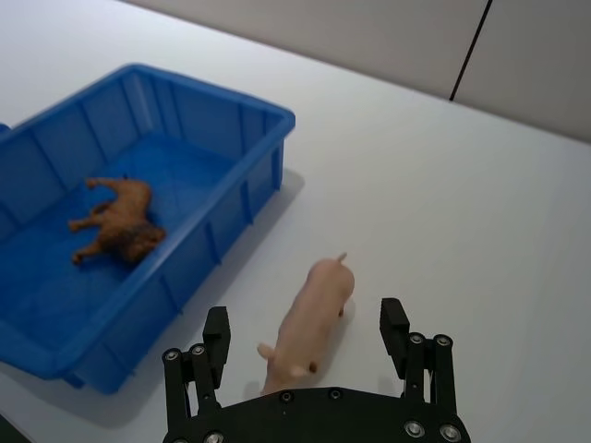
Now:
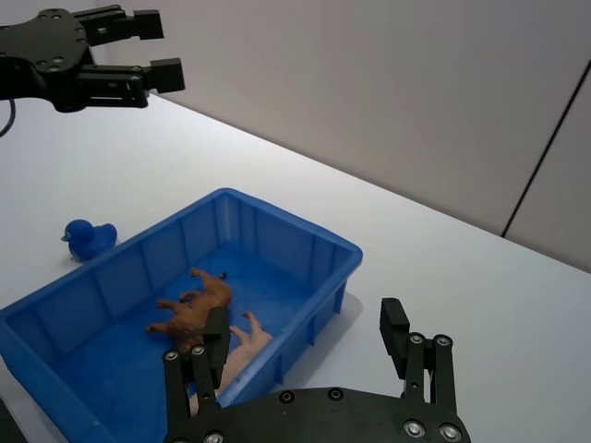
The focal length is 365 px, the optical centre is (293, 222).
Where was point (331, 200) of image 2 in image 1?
[265, 79]
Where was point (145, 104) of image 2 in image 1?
out of view
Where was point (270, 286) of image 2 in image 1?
[201, 172]
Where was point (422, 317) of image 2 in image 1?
[366, 184]
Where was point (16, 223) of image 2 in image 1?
out of view
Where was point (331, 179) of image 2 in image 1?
[264, 57]
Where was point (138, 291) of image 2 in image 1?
[47, 191]
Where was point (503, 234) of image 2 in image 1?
[451, 97]
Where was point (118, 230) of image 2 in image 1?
hidden
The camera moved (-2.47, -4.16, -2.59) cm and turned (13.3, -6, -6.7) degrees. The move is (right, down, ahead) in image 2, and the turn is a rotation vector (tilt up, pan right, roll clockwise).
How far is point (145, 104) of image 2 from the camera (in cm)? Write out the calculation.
In image 1: out of view, so can't triangulate
Depth ~ 21.8 cm
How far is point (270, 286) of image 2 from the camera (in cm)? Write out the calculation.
In image 1: (201, 172)
Lens distortion: small
With the camera's turn undone = (201, 172) rotated by (-13.3, 6, 6.7) degrees = (243, 249)
Disparity in y = 249 - 286 = -37 px
Pixels from centre = 249 - 222 = 27 px
Depth = (focal length * move down - pixels from centre * move ahead) / disparity = (365 * (-4.16) - 27 * (-2.59)) / (-37) = (-1518.4 - (-69.93)) / (-37) = -1448.47 / (-37) = 39.1 cm
